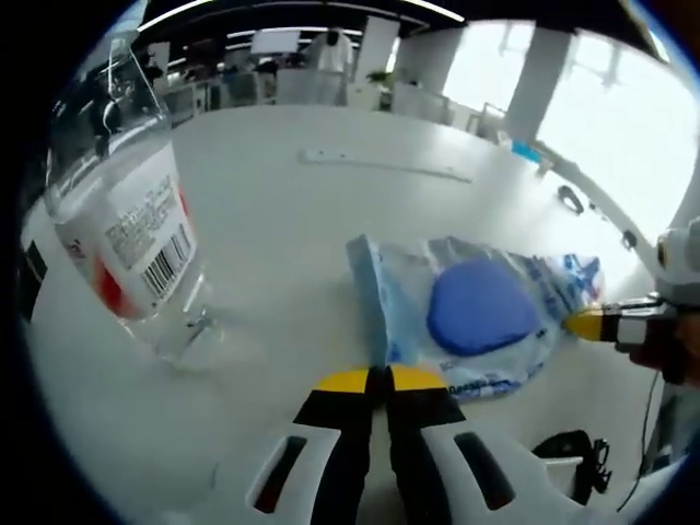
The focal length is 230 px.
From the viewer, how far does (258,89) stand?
1639 millimetres

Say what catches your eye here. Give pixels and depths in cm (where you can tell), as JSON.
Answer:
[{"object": "clear Deeyeo pack", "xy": [481, 317]}, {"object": "white strip", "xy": [383, 166], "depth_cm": 33.0}, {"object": "clear water bottle", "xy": [120, 219]}, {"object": "white table", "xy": [284, 219], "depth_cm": 20.2}]

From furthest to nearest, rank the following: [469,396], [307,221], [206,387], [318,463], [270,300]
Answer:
[307,221], [270,300], [469,396], [206,387], [318,463]

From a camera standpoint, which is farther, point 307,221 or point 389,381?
point 307,221

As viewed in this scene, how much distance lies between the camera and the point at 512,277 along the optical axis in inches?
7.58

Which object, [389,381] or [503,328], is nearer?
[389,381]

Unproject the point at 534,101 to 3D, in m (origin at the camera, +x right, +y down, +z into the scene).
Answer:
(1.852, -1.914, 1.623)

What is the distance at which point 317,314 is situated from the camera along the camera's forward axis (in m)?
0.145

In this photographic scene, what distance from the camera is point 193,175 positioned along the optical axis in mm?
234

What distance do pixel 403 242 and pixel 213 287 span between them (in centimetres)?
16.4

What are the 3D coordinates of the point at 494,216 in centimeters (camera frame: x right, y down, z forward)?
(18.0, -7.7, 30.1)

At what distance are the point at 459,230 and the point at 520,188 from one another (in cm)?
36.8

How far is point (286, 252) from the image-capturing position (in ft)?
0.573

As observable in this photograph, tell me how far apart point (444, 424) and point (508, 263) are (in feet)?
0.618

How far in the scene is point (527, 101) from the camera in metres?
1.707

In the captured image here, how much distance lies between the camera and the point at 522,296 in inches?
6.96

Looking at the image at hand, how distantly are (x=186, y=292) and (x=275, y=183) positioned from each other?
20.6 centimetres

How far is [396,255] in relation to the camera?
0.562ft
